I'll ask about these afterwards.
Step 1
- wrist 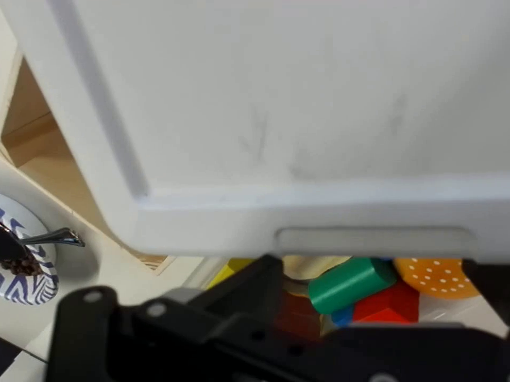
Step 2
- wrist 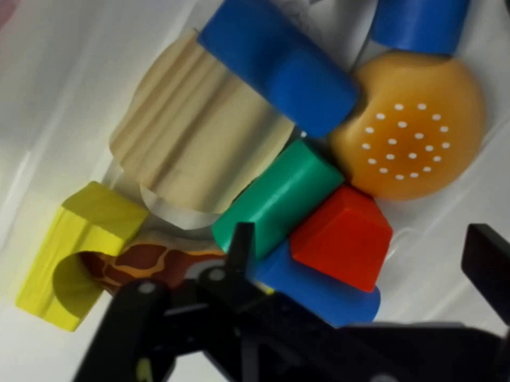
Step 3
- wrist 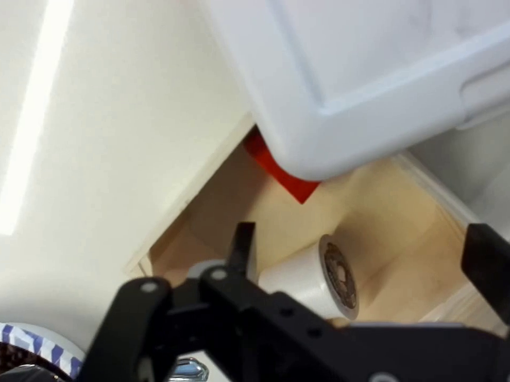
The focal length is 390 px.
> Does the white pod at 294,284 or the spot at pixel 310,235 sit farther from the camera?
The spot at pixel 310,235.
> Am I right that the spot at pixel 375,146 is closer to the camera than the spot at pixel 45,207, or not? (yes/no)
Yes.
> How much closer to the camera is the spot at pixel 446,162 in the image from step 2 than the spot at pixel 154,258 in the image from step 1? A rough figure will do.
11 cm.
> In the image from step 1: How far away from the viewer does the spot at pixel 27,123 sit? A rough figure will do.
26 cm.
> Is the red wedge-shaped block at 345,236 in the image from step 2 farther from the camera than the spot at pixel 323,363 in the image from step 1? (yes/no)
Yes.
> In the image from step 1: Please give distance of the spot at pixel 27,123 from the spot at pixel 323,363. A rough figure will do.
26 cm.
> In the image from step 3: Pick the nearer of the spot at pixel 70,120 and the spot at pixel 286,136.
The spot at pixel 286,136.
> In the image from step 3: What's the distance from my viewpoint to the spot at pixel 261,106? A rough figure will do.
15 cm.
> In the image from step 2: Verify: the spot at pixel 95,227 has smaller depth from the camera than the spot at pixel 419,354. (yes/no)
No.
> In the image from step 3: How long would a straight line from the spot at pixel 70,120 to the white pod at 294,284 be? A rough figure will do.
16 cm.
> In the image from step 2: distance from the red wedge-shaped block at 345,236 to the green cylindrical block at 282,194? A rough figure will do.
3 cm.
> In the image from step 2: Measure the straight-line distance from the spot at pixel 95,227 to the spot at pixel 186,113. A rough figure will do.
6 cm.
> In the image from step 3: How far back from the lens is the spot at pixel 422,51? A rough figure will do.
14 cm.
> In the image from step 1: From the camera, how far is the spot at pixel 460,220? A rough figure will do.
11 cm.
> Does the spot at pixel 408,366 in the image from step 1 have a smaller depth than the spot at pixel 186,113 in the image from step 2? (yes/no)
Yes.
